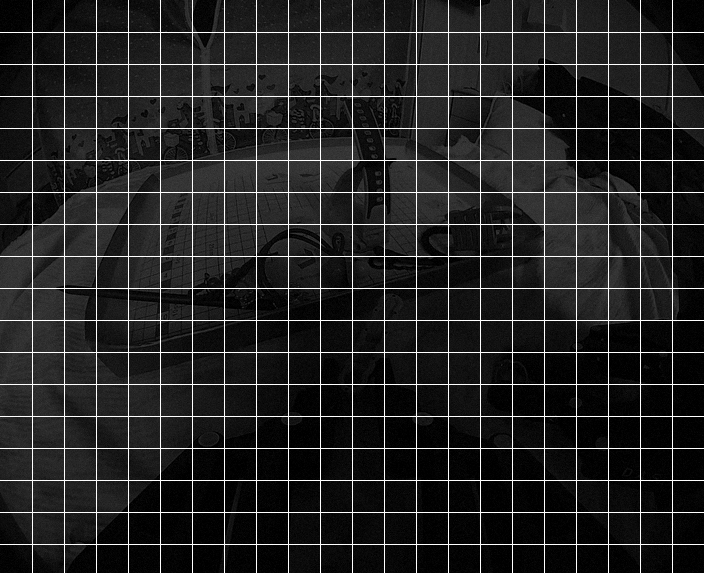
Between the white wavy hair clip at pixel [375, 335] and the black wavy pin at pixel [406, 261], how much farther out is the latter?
2.4 inches

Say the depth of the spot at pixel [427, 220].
9.3 inches

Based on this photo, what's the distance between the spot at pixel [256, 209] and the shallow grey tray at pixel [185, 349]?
6.0 inches

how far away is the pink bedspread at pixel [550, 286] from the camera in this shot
7.2 inches

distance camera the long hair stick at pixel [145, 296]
4.8 inches

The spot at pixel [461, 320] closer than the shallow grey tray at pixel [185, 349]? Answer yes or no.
No

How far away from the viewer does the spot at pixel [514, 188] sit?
10.4 inches

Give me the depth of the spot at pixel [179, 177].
9.8 inches

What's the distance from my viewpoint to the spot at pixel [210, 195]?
9.7 inches

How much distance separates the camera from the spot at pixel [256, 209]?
8.9 inches

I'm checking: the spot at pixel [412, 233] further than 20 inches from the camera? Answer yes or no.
No

